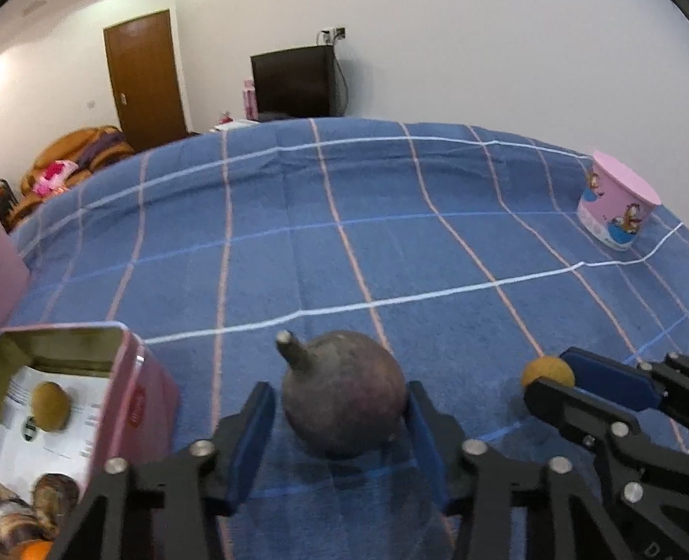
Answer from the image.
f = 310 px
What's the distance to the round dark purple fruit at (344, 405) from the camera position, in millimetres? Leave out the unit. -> 90
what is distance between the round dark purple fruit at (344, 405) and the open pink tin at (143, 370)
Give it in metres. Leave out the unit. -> 0.085
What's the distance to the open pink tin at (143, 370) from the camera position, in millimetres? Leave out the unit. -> 102
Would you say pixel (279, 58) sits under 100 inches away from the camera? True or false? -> True
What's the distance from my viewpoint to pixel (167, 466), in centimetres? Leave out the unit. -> 6.1
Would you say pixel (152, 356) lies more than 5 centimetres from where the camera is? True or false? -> True
